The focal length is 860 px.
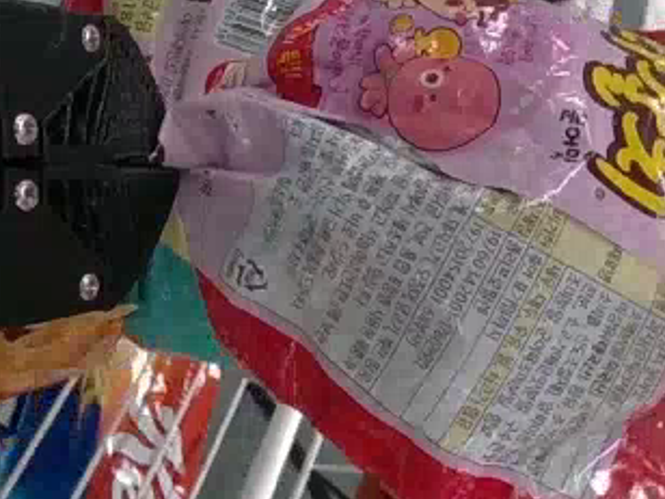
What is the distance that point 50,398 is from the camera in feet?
1.082

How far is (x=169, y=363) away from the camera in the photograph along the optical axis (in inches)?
14.07

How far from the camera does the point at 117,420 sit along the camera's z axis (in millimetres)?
341

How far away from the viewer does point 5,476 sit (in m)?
0.319

